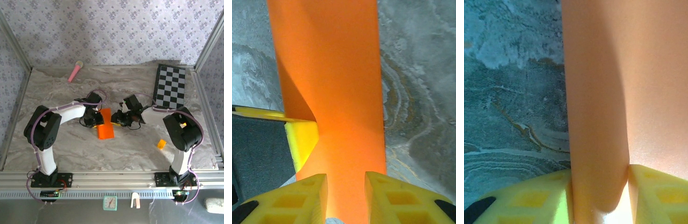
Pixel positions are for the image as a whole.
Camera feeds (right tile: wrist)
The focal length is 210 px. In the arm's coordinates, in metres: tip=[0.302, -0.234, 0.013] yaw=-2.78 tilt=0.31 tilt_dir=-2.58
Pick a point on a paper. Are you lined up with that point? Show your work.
Paper: at (663, 67)
Going straight down, the gripper lands at: (600, 176)
Gap right in the image ≈ 0.024 m
Gap up in the image ≈ 0.050 m
Image right, in the arm's axes = (cos(yaw), sin(yaw)) = (cos(-2.78), sin(-2.78)) = (-0.935, -0.354)
Image up, in the arm's axes = (-sin(yaw), cos(yaw)) = (0.354, -0.935)
Move = gap right × image right + gap up × image up = 0.024 × (-0.935, -0.354) + 0.050 × (0.354, -0.935) = (-0.005, -0.055) m
Goal = tip + move = (0.302, -0.234) + (-0.005, -0.055) = (0.297, -0.289) m
Length of the move = √((-0.005)² + (-0.055)²) = 0.055 m
Lined up (within 0.02 m)? 0.055 ≥ 0.02, so no
